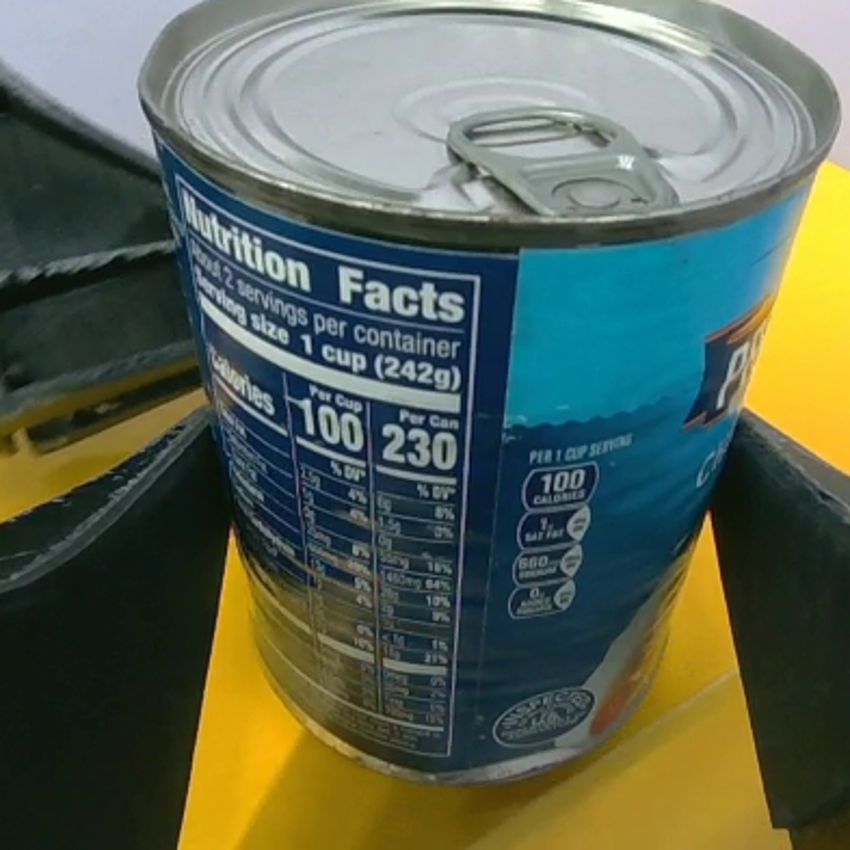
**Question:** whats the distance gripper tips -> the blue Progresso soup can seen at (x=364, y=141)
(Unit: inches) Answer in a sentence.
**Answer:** Distance is 2.7 in.

